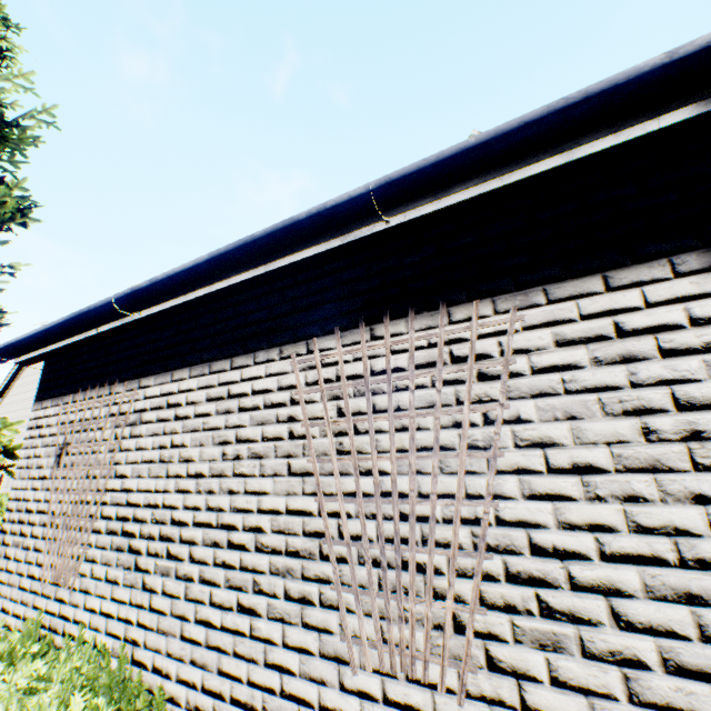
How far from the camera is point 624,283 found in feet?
5.52

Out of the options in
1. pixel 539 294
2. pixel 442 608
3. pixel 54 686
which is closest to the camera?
pixel 442 608

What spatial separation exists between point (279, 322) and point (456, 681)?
2.32m

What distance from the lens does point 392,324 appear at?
7.38 feet

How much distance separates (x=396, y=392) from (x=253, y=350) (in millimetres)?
1284

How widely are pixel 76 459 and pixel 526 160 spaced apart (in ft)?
15.2

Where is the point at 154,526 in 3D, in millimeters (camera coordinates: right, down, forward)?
(-1608, 1368, 2852)

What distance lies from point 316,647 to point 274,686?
1.19 ft

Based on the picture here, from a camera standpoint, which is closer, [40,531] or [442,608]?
[442,608]

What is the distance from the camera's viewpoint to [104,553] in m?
3.07

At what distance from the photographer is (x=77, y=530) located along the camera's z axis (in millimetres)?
3318

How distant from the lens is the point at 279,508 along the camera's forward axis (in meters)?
2.31

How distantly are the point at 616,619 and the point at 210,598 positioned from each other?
2.32 meters

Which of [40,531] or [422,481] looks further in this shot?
[40,531]

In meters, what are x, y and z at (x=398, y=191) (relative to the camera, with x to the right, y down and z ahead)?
(0.24, -0.92, 2.00)

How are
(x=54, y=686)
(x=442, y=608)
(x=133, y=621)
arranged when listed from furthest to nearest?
1. (x=133, y=621)
2. (x=54, y=686)
3. (x=442, y=608)

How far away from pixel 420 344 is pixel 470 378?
0.37 m

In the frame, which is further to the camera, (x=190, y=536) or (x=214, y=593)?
(x=190, y=536)

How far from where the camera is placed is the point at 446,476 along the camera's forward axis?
1.86m

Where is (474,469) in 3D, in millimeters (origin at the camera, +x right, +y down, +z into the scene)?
(603, 575, 1795)

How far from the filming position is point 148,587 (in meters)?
2.71

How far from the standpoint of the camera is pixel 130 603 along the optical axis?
2760 mm

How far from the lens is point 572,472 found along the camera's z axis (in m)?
1.59
